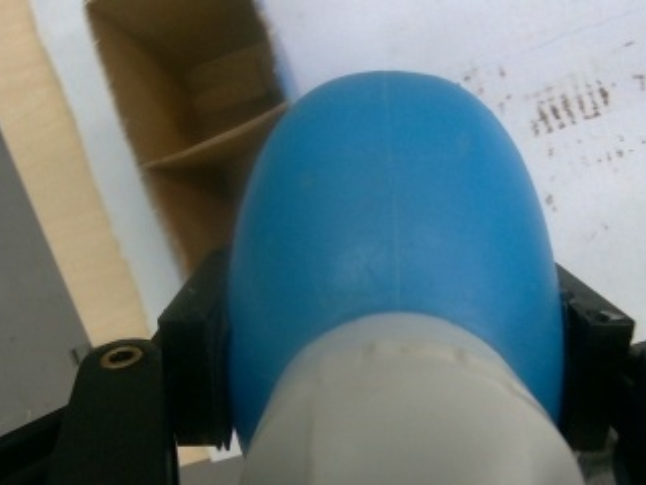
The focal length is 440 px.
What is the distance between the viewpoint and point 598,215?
0.408 m

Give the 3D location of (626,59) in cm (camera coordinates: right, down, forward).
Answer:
(27.2, -16.4, 38.7)

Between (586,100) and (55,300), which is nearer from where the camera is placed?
(586,100)

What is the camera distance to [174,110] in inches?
13.94

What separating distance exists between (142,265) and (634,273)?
0.486m

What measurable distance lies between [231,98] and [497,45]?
0.813 ft

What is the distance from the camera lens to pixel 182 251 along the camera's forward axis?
0.278 m

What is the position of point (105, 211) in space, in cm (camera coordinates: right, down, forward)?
(-22.2, -3.2, 44.9)

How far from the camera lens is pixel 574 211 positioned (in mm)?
409

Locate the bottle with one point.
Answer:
(394, 233)

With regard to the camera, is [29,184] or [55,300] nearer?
[29,184]

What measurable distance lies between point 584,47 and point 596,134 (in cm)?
7.8

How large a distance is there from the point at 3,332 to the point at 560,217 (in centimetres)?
137.8

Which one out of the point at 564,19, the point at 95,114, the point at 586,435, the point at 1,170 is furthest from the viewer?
the point at 1,170

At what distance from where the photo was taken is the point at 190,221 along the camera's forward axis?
1.009 ft

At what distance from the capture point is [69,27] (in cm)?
42.0

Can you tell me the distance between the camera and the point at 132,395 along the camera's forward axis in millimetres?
61

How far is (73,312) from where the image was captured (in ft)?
3.841
